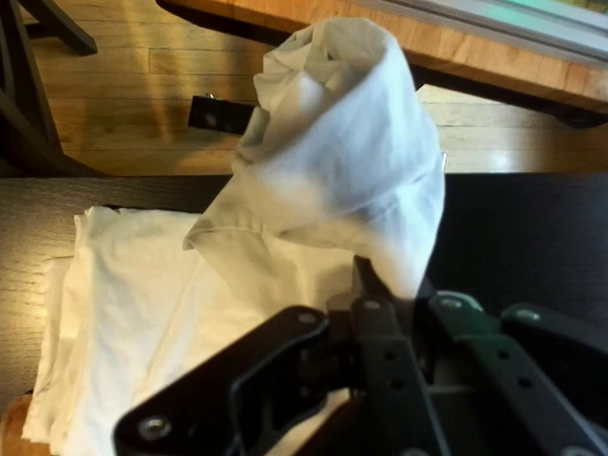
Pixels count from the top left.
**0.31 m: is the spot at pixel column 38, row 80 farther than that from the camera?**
yes

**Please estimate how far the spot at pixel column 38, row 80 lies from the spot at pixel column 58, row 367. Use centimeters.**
54.2 cm

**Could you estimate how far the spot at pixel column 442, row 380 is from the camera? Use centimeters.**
11.9 cm

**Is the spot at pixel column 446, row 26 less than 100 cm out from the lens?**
yes

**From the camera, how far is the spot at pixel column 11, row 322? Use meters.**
0.418 m

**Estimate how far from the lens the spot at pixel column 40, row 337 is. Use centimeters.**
42.1 cm

